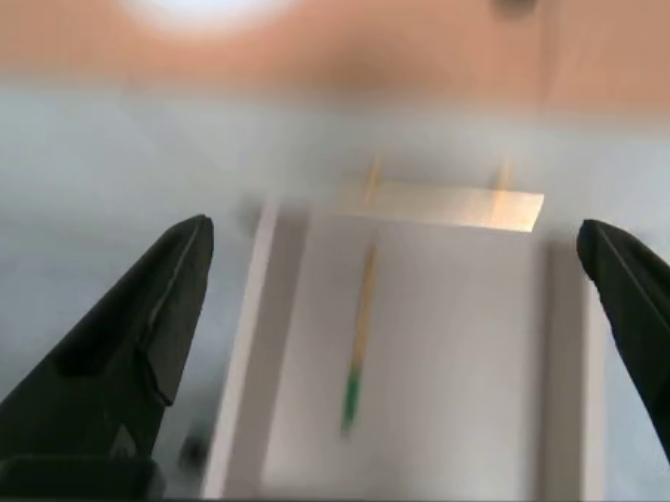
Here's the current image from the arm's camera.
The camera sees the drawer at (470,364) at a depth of 58 cm.
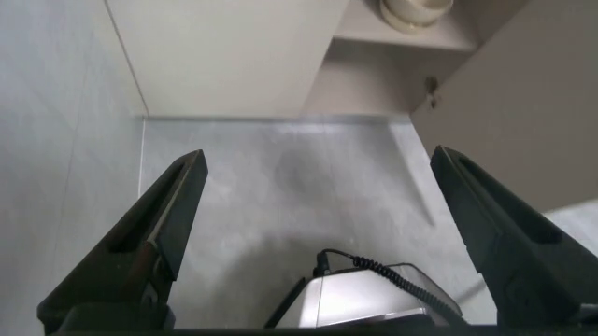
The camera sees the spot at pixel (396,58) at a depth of 101 cm.
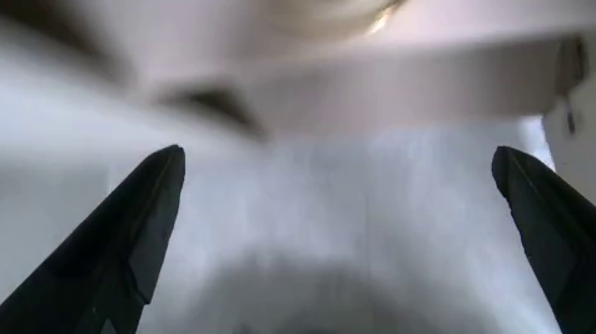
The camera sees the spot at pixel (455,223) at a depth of 64 cm.
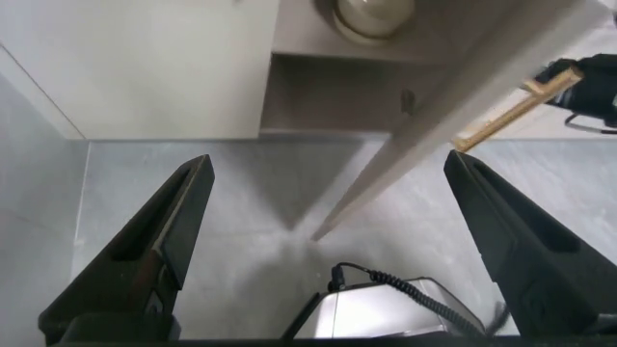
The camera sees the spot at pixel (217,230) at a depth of 81 cm.
